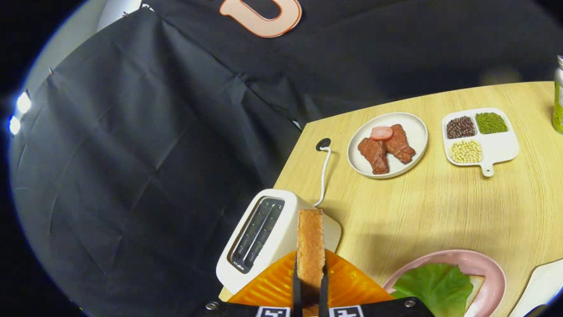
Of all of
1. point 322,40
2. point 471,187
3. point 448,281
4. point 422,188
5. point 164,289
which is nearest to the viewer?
point 448,281

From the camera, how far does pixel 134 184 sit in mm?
709

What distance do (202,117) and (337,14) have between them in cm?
74.9

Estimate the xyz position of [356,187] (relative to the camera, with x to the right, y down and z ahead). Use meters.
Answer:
(0.165, 0.072, 0.436)

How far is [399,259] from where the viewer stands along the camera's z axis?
0.26 meters

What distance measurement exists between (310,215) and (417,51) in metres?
0.61

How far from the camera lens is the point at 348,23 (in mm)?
469

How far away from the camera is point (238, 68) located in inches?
35.33

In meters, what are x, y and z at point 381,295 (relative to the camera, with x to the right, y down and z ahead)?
(0.043, 0.072, 0.067)

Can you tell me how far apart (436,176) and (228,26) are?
36.33 inches

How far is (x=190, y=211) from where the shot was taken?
2.733 ft

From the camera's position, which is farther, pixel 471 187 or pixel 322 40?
pixel 322 40

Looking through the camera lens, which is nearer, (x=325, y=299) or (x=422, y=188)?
(x=325, y=299)

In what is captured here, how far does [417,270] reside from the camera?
212 millimetres

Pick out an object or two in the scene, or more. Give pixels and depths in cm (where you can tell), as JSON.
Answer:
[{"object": "leafy greens", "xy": [435, 292], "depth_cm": 15.9}, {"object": "bread slice", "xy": [310, 248], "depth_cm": 11.0}, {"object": "pink plate", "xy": [490, 274]}, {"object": "toaster", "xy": [264, 238], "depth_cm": 27.7}]

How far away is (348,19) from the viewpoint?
45.6 cm

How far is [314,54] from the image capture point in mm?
666

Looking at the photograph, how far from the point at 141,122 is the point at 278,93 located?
2.169ft
